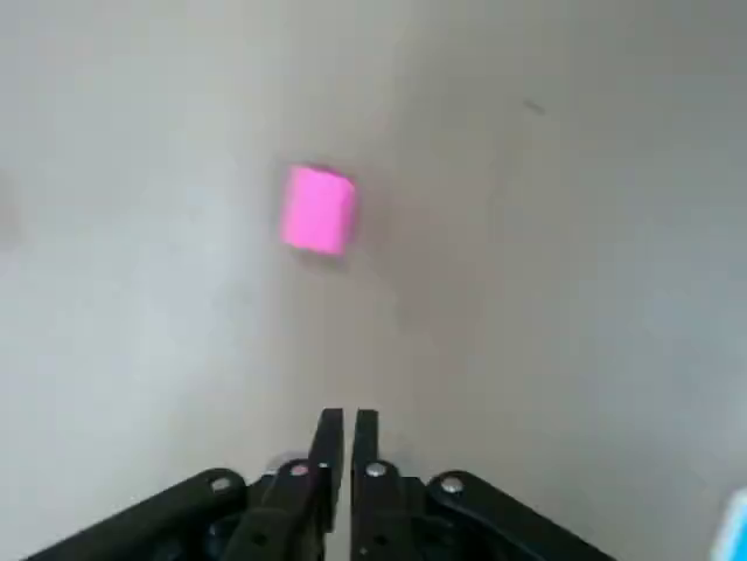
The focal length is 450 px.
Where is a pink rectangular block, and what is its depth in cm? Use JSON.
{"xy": [320, 199], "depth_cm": 19.0}
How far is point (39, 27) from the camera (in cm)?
18.8
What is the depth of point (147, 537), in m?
0.087
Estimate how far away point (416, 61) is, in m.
0.187
